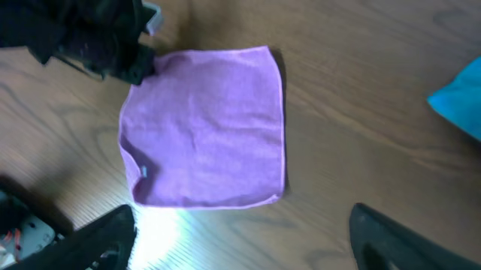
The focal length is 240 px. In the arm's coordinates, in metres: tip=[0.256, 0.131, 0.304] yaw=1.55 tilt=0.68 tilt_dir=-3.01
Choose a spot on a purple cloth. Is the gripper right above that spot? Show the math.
Purple cloth: pixel (201, 133)
Where the gripper would land: (262, 202)
Offset right in the picture ≈ -0.107 m
Offset up in the picture ≈ 0.117 m
Picture right, in the arm's axes = (cos(yaw), sin(yaw)) = (cos(1.55), sin(1.55)) = (0.021, 1.000)
Picture up, in the arm's axes = (-sin(yaw), cos(yaw)) = (-1.000, 0.021)
Move = offset right · picture right + offset up · picture up = -0.107 · (0.021, 1.000) + 0.117 · (-1.000, 0.021) = (-0.119, -0.105) m
New position = tip + move = (0.256, 0.131) + (-0.119, -0.105) = (0.137, 0.026) m
Length of the move = √((-0.119)² + (-0.105)²) = 0.159 m
Lined up (within 0.02 m)? 0.159 ≥ 0.02, so no
